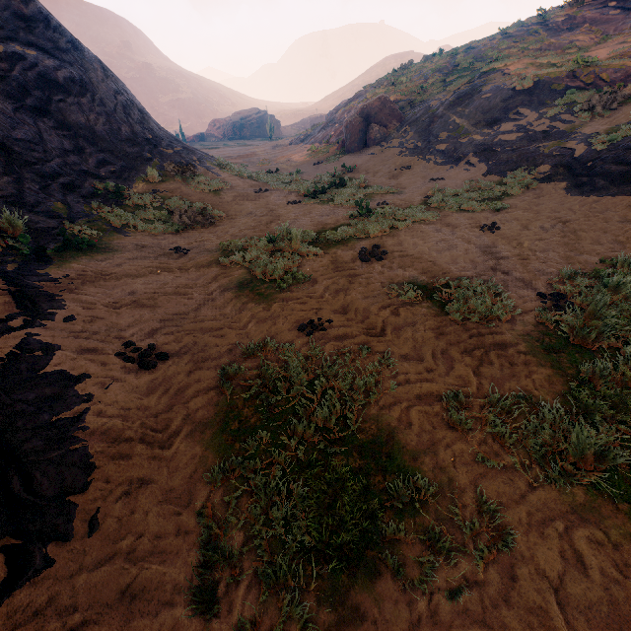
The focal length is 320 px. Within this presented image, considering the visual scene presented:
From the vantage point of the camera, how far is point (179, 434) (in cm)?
302

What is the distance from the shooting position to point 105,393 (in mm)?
3277

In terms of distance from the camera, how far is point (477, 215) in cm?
856

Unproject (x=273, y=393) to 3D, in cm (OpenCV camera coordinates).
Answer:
(-45, 85, 342)

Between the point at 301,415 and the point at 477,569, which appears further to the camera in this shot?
the point at 301,415

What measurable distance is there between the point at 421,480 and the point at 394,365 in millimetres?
1451

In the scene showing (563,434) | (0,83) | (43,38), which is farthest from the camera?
(43,38)

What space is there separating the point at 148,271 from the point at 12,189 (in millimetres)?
4289

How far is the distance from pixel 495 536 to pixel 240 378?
107 inches

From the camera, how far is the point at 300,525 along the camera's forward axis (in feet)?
7.44

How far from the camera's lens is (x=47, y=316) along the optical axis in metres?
4.16

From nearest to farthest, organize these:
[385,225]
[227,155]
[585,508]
[585,508] → [385,225] → [227,155]

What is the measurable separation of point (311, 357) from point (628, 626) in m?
3.08

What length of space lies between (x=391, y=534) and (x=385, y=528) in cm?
6

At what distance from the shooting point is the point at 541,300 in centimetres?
479

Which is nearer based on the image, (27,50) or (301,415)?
(301,415)

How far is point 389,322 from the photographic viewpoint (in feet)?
14.8

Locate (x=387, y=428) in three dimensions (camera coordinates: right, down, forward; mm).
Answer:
(681, 1061, 2965)

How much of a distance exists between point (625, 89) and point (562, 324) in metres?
12.6

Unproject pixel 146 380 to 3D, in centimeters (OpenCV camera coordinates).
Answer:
(-193, 74, 361)

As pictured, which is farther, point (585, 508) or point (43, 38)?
point (43, 38)

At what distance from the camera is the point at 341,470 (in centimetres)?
252

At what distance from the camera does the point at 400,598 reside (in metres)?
1.93
